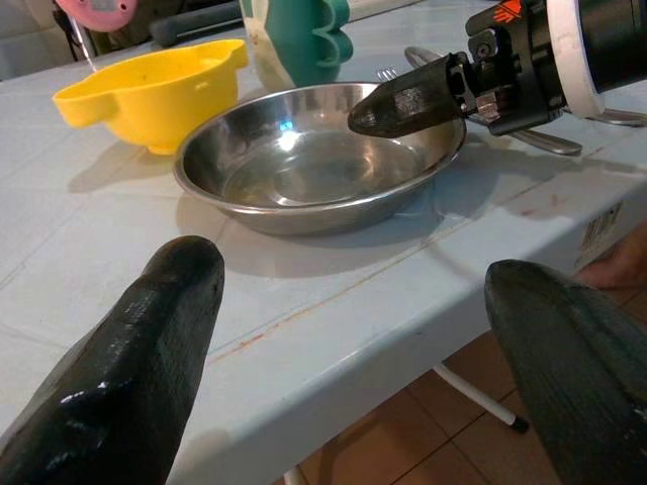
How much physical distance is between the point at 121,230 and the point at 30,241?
2.29 inches

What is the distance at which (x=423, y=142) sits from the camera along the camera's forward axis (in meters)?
0.244

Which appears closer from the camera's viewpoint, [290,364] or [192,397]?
[192,397]

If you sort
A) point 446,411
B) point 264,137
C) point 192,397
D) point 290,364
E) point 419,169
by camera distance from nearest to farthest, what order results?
point 192,397 → point 290,364 → point 419,169 → point 264,137 → point 446,411

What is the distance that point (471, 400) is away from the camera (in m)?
0.876

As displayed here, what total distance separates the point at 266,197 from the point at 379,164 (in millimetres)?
70

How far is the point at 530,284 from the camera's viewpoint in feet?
0.274

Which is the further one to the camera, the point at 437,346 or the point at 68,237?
the point at 68,237

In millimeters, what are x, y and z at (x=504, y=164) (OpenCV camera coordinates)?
(100, -43, 231)

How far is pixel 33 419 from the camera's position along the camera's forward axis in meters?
0.054

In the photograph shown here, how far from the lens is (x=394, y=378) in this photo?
0.162 meters

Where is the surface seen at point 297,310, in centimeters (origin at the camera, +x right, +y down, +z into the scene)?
(-1.2, 2.8, 16.9)

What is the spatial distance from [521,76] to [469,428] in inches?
32.73

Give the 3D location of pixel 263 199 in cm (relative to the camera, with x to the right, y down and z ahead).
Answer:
(-3.6, -2.4, 23.6)

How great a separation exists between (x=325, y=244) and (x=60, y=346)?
12.2cm

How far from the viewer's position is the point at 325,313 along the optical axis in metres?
0.166

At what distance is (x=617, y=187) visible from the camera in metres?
0.201

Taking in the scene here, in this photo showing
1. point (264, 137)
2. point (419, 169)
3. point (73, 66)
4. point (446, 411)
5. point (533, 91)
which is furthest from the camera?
point (446, 411)

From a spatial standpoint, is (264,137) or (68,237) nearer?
(68,237)

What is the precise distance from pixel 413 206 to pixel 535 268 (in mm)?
127

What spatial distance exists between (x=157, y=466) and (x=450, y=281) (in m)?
0.131

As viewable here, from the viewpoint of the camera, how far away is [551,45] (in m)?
0.170

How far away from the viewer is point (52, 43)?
95.9 centimetres
